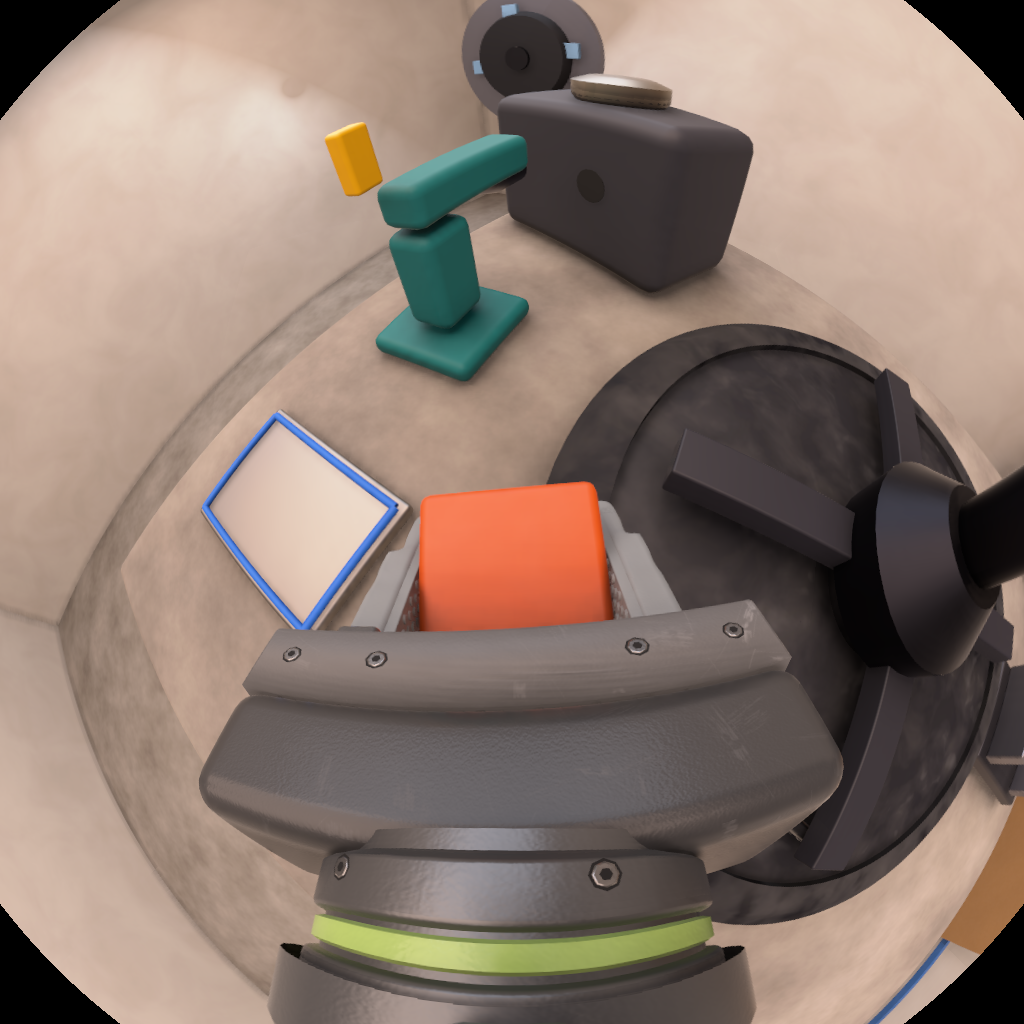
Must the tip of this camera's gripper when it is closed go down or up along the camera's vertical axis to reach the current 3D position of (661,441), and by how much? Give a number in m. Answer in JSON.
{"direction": "up", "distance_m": 0.059}

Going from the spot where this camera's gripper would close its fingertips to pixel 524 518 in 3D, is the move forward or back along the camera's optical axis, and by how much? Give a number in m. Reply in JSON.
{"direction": "back", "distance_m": 0.041}

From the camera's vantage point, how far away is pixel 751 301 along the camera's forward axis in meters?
0.40

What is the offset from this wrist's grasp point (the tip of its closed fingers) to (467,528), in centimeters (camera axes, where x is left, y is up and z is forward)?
(1.5, 0.2, -4.1)

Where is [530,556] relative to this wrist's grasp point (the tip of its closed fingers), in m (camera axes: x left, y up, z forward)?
(-0.004, -0.006, -0.046)

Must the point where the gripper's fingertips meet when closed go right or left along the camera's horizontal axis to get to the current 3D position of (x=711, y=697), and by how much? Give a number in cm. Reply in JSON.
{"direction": "right", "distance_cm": 3.2}

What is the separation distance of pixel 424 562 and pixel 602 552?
0.06m

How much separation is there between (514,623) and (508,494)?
0.04 meters

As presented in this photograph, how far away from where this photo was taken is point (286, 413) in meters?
0.37

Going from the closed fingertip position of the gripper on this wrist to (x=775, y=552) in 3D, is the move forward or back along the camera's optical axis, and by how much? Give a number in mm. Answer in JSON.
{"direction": "forward", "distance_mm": 65}

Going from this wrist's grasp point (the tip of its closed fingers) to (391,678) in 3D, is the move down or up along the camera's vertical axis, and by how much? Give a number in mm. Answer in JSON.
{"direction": "down", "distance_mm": 24}

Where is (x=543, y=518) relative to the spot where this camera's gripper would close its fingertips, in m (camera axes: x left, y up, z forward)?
(-0.009, 0.005, -0.042)

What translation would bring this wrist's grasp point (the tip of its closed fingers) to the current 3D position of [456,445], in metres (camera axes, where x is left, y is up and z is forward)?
(0.051, 0.067, 0.180)

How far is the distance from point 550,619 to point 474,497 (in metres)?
0.05

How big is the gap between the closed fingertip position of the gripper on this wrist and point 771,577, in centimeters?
19.1

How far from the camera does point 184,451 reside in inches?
56.52

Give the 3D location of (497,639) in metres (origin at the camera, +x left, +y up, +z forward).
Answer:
(0.003, -0.025, 0.073)

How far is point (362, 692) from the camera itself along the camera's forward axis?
0.06 m

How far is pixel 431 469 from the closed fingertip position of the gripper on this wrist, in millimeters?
193

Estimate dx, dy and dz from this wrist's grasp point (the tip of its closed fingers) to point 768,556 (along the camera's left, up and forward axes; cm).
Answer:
(-17.7, -2.4, 6.5)
